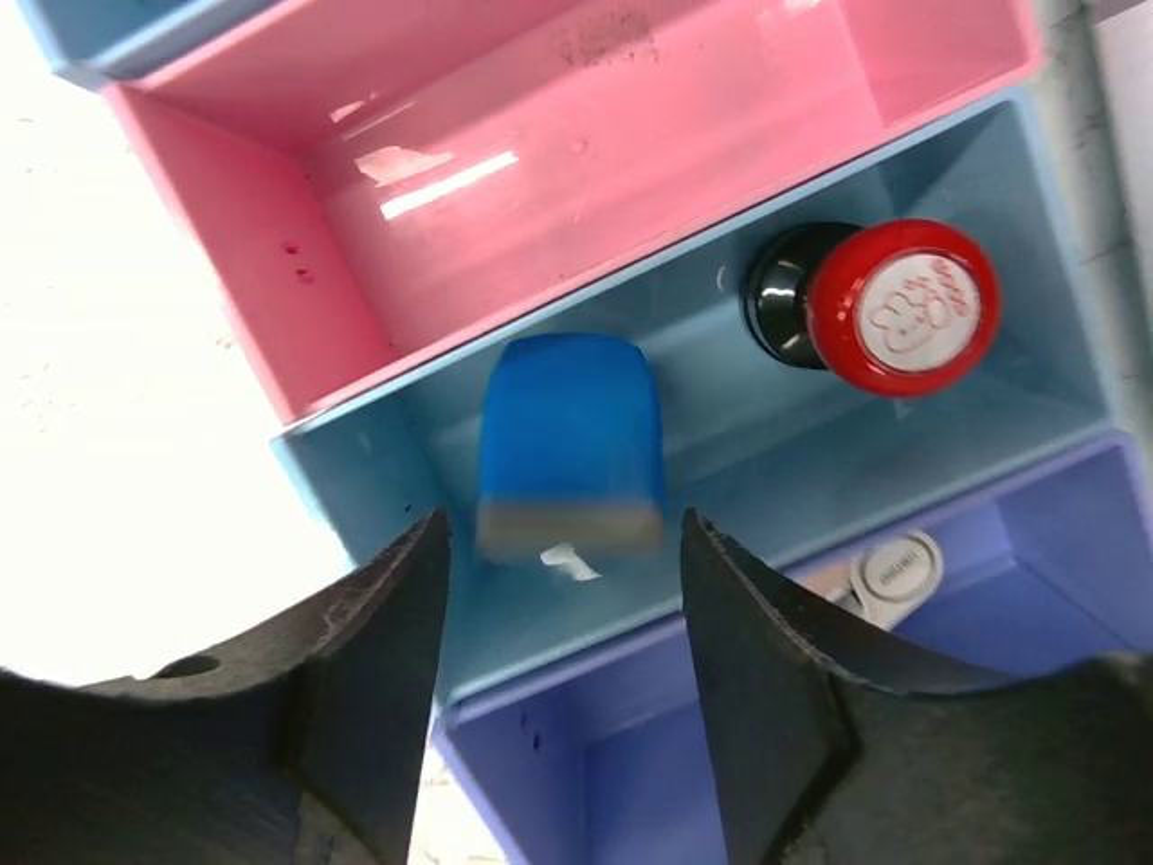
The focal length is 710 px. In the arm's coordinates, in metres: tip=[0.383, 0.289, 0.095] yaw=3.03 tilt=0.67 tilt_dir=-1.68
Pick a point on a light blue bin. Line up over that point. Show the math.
Light blue bin: at (798, 460)
Where the gripper would land: (564, 507)
Offset right in the picture ≈ 0.067 m
Offset up in the picture ≈ 0.002 m
Picture right, in the arm's axes = (cos(yaw), sin(yaw)) = (cos(3.03), sin(3.03)) = (-0.994, 0.111)
Picture up, in the arm's axes = (-sin(yaw), cos(yaw)) = (-0.111, -0.994)
Move = offset right * picture right + offset up * picture up = 0.067 * (-0.994, 0.111) + 0.002 * (-0.111, -0.994) = (-0.067, 0.005) m
New position = tip + move = (0.383, 0.289) + (-0.067, 0.005) = (0.316, 0.294) m
Distance to move = sqrt((-0.067)^2 + 0.005^2) = 0.067 m
Lined up before the move (within 0.02 m)? 0.067 >= 0.02, so no
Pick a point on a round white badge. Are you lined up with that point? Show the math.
Round white badge: at (919, 307)
Where the gripper would land: (564, 507)
Offset right in the picture ≈ 0.069 m
Offset up in the picture ≈ 0.047 m
Picture right, in the arm's axes = (cos(yaw), sin(yaw)) = (cos(3.03), sin(3.03)) = (-0.994, 0.111)
Picture up, in the arm's axes = (-sin(yaw), cos(yaw)) = (-0.111, -0.994)
Move = offset right * picture right + offset up * picture up = 0.069 * (-0.994, 0.111) + 0.047 * (-0.111, -0.994) = (-0.074, -0.039) m
New position = tip + move = (0.383, 0.289) + (-0.074, -0.039) = (0.309, 0.250) m
Distance to move = sqrt((-0.074)^2 + (-0.039)^2) = 0.084 m
Lined up (within 0.02 m)? 0.084 >= 0.02, so no
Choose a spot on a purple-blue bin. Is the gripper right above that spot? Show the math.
Purple-blue bin: at (579, 757)
Where the gripper would land: (564, 507)
Offset right in the picture ≈ 0.003 m
Offset up in the picture ≈ -0.102 m
Picture right, in the arm's axes = (cos(yaw), sin(yaw)) = (cos(3.03), sin(3.03)) = (-0.994, 0.111)
Picture up, in the arm's axes = (-sin(yaw), cos(yaw)) = (-0.111, -0.994)
Move = offset right * picture right + offset up * picture up = 0.003 * (-0.994, 0.111) + (-0.102) * (-0.111, -0.994) = (0.008, 0.102) m
New position = tip + move = (0.383, 0.289) + (0.008, 0.102) = (0.391, 0.391) m
Distance to move = sqrt(0.008^2 + 0.102^2) = 0.102 m
Lined up (within 0.02 m)? 0.102 >= 0.02, so no
